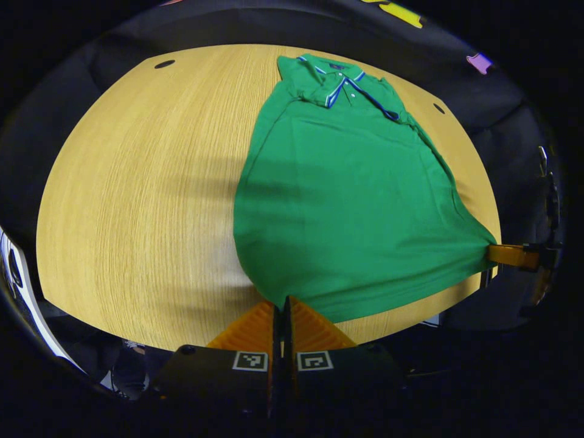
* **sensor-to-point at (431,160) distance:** 270 millimeters.
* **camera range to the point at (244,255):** 173 millimeters.
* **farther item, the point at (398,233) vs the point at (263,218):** The point at (398,233).
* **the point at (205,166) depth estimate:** 187 millimeters.
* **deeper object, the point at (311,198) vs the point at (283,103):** The point at (283,103).
